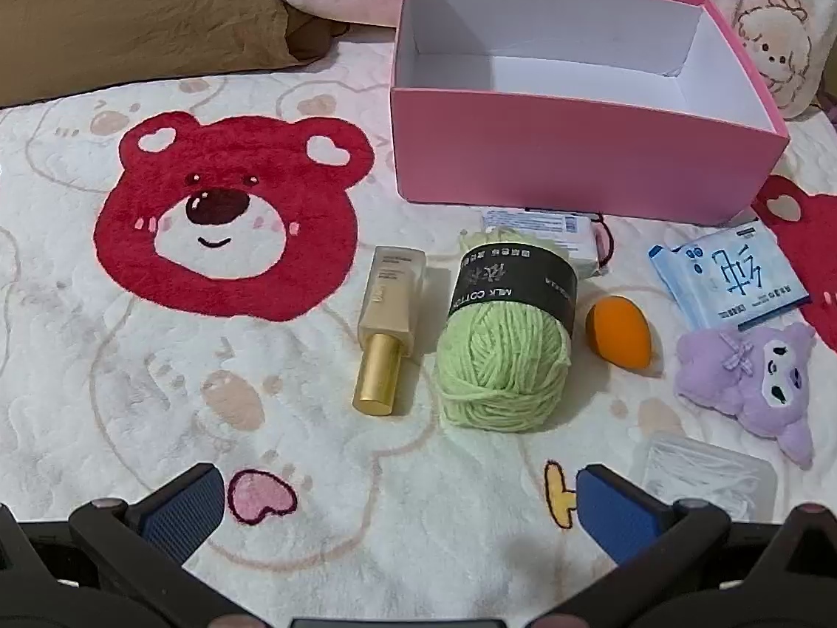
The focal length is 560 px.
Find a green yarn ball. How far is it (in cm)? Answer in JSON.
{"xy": [501, 356], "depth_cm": 28.5}
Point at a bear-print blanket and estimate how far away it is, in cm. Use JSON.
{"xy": [50, 306], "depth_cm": 37.6}
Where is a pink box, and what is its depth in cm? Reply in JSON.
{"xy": [633, 126], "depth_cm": 30.7}
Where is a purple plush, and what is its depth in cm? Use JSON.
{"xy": [752, 376], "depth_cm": 31.7}
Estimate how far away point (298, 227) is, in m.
0.410
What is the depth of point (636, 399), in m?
0.333
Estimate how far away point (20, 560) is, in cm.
6.9
